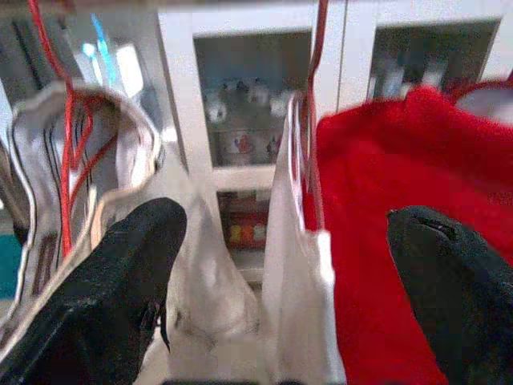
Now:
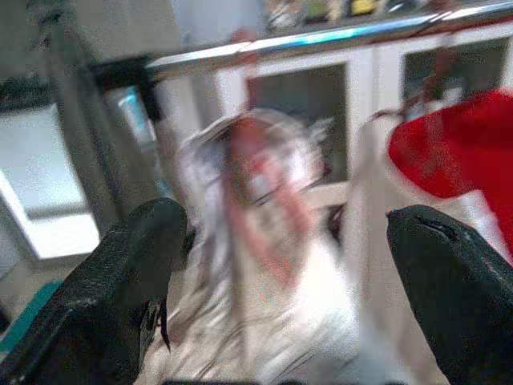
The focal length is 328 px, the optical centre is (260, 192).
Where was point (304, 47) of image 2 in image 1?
out of view
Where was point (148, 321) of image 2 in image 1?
on the gripper
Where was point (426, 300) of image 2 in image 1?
on the gripper
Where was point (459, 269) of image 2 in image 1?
on the gripper
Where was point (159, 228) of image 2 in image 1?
on the gripper
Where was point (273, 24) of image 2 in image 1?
out of view
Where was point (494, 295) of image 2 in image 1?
on the gripper
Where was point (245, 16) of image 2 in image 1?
out of view
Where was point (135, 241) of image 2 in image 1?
on the gripper
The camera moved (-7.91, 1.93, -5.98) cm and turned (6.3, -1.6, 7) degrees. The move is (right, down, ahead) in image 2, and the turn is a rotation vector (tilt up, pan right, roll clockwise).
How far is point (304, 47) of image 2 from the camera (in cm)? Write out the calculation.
In image 1: out of view, so can't triangulate
Depth ≈ 23.1 cm
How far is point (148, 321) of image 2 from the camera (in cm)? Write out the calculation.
In image 1: it moves with the camera, so can't triangulate
Depth ≈ 7.4 cm
